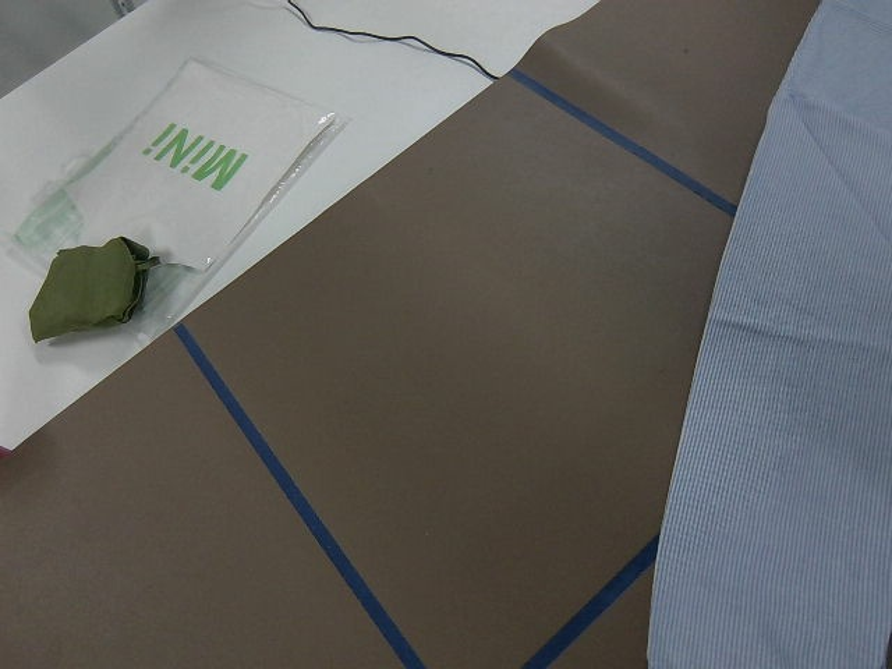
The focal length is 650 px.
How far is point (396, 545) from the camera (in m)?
0.446
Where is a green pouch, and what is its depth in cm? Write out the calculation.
Position in the image: (91, 286)
Edge pixels: (35, 298), (148, 275)
Size in pixels = √((148 − 35)² + (298 − 275)²) = 115 px
Physical size ≈ 12.6 cm
Distance = focal length × physical size / size in pixels = 650 × 12.6 / 115 = 71.2 cm
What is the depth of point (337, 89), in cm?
84.2
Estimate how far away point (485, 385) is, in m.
0.489
